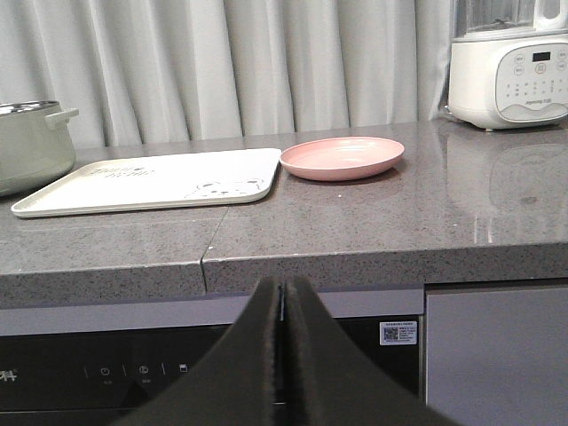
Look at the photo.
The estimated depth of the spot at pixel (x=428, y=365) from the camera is 491 millimetres.
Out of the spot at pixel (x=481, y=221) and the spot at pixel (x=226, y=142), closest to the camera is the spot at pixel (x=481, y=221).
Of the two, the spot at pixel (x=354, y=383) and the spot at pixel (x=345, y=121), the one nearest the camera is the spot at pixel (x=354, y=383).
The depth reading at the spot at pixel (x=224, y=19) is 966 millimetres.
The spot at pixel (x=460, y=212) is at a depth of 503 millimetres.
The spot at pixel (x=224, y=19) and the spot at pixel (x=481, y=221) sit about 729 millimetres from each other.
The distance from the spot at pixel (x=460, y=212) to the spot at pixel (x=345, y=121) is 569 millimetres.
